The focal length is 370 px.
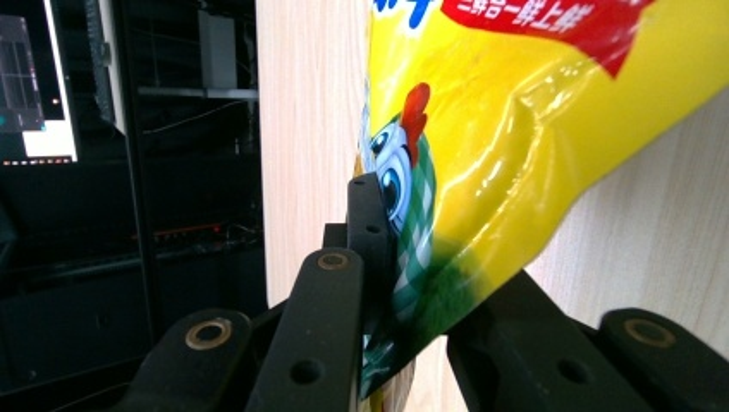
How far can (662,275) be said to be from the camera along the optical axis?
180mm

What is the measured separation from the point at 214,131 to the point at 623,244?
1983mm

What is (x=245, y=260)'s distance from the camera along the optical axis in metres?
1.677

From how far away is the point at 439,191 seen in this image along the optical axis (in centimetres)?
7.1

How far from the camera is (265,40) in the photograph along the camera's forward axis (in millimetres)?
501

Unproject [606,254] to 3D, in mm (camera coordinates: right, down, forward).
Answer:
(130, 26, 200)

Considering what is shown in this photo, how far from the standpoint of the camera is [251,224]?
80.15 inches

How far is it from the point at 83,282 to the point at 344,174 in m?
1.429

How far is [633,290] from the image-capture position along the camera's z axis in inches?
7.53

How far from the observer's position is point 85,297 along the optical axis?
135.0 cm

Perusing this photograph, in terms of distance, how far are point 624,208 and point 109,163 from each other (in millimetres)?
1733

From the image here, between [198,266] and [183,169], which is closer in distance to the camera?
[198,266]

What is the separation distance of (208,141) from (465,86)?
2.040 meters

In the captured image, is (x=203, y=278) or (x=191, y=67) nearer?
(x=203, y=278)

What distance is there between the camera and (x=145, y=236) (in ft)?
3.464

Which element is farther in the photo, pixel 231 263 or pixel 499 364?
pixel 231 263

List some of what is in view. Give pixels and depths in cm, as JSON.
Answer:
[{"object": "lit monitor", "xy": [35, 86], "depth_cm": 127.7}]

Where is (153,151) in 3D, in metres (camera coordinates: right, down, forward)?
(-1.007, -0.259, 1.777)
